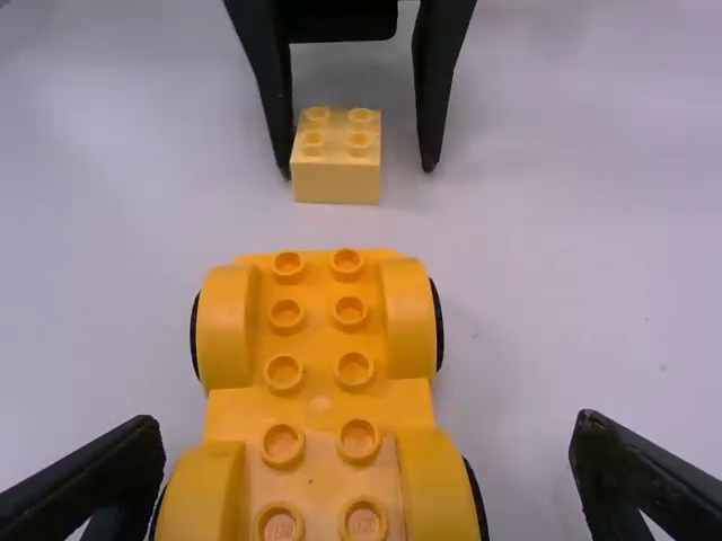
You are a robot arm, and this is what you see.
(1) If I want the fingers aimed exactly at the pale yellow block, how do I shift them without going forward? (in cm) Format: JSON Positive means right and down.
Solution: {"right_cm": -1.1, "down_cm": -3.3}
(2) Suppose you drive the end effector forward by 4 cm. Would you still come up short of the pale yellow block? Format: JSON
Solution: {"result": true}
